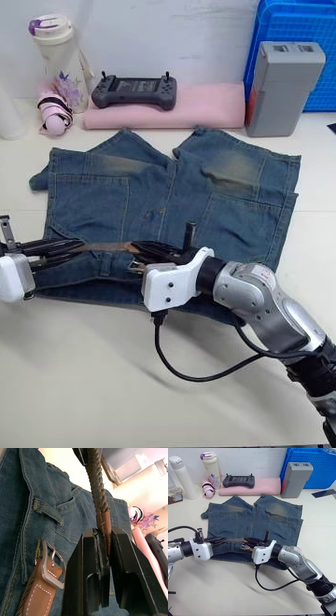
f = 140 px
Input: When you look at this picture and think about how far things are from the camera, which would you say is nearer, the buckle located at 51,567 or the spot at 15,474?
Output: The buckle located at 51,567
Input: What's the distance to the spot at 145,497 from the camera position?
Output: ~65.3 centimeters
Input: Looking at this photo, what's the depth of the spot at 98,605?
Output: ~6.4 centimeters
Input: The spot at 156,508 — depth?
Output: ~60.4 centimeters
